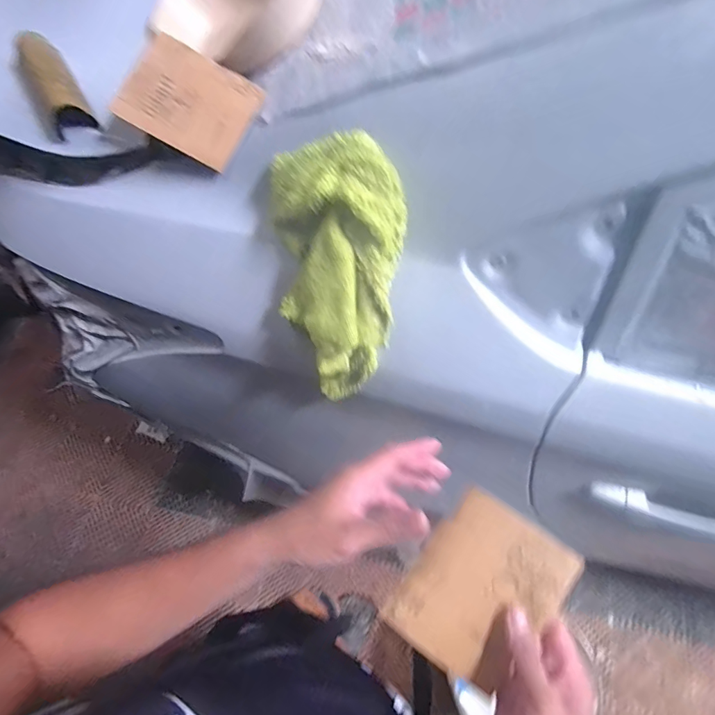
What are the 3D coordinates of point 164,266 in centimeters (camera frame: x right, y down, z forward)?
(-25.5, -11.9, 57.9)

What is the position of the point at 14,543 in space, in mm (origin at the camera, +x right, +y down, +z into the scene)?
(-997, 542, 1278)

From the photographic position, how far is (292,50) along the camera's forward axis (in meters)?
0.516

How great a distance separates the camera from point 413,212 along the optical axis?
1.529 feet

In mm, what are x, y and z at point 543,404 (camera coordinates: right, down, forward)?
(212, 53, 500)

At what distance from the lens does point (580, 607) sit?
3.950 feet

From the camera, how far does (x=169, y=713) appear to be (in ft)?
0.840

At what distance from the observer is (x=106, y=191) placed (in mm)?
560

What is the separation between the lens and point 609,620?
3.898 feet

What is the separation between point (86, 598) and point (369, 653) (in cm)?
104.6

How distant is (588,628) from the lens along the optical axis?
118.5 centimetres

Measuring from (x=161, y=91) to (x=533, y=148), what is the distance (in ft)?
1.327

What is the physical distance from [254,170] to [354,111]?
12.9cm

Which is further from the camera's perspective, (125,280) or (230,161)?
(125,280)

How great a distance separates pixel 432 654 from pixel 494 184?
0.425m

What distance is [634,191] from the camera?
15.05 inches

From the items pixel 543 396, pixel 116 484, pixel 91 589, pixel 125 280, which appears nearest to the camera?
pixel 91 589

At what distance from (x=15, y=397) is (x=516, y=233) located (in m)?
1.763

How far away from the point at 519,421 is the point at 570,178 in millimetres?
273

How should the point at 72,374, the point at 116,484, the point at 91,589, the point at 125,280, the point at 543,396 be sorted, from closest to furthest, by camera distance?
the point at 91,589 < the point at 543,396 < the point at 125,280 < the point at 72,374 < the point at 116,484

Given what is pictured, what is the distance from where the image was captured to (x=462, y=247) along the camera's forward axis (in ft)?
1.510

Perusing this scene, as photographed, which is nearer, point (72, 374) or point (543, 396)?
point (543, 396)

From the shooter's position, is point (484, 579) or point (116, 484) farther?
point (116, 484)
